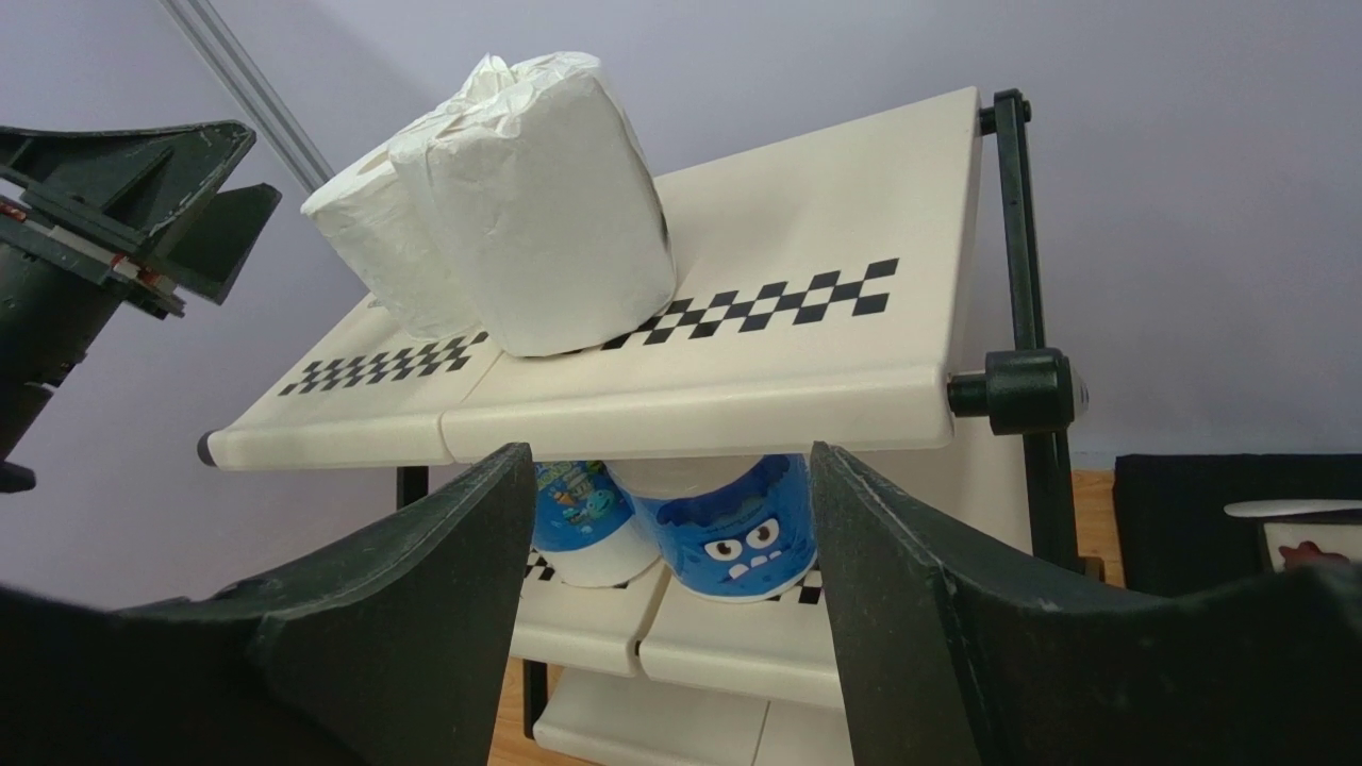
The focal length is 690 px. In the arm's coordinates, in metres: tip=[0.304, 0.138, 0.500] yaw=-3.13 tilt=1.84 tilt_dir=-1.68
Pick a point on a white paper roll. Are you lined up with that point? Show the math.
White paper roll: pixel (522, 171)
Where the gripper would land if it went straight down: (751, 601)
Gap right in the image ~ -0.049 m
Gap up in the image ~ 0.158 m
Image right, in the arm's axes = (cos(yaw), sin(yaw)) = (cos(-3.13), sin(-3.13)) = (-1.000, -0.012)
Image up, in the arm's axes = (-sin(yaw), cos(yaw)) = (0.012, -1.000)
Move = gap right * image right + gap up * image up = -0.049 * (-1.000, -0.012) + 0.158 * (0.012, -1.000) = (0.051, -0.157) m
Target = tip + move = (0.304, 0.138) + (0.051, -0.157) = (0.355, -0.019) m
Length of the move = sqrt(0.051**2 + (-0.157)**2) = 0.165 m
Lined up (within 0.02 m)? 0.165 >= 0.02, so no
